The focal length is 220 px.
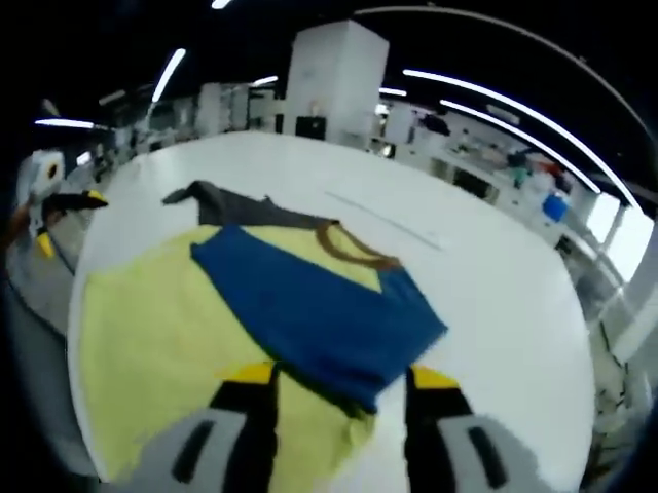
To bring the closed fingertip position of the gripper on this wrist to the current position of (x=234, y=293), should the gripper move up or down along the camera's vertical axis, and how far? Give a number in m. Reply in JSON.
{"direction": "up", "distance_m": 0.027}

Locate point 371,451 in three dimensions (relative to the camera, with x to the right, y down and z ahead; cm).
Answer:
(2.5, 13.7, 11.6)

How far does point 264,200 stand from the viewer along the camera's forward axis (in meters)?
0.375

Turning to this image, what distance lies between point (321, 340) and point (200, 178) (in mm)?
581

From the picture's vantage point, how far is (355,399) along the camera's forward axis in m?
0.144

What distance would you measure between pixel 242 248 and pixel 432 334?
25.3cm

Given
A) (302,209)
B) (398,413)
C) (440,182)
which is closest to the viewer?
(398,413)

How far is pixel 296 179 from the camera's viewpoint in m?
0.526

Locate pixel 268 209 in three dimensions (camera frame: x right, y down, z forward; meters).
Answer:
(-0.123, -0.104, 0.367)

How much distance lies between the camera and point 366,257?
0.292 meters

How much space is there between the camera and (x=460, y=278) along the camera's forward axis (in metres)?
0.296

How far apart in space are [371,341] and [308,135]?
273.7cm

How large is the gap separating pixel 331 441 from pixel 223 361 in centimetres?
10.9

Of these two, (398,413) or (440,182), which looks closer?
(398,413)

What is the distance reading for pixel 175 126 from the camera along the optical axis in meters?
3.245

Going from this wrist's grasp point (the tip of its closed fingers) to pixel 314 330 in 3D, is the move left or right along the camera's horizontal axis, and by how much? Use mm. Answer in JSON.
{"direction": "left", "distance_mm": 33}

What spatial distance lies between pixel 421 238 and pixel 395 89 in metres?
6.347

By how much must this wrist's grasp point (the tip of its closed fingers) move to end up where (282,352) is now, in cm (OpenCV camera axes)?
(-5.8, 1.8, 4.3)

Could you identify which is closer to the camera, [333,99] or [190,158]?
[190,158]

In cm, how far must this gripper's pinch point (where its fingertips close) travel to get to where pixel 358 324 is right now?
7.8

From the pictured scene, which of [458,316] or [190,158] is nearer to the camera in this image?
[458,316]

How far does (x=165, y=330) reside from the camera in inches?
6.24

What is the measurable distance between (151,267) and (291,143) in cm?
103.5

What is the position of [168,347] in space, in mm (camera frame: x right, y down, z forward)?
(-158, 76, 146)

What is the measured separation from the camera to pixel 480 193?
2472mm

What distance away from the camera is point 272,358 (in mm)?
167

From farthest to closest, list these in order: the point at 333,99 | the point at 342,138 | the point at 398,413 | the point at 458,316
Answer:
the point at 342,138
the point at 333,99
the point at 458,316
the point at 398,413
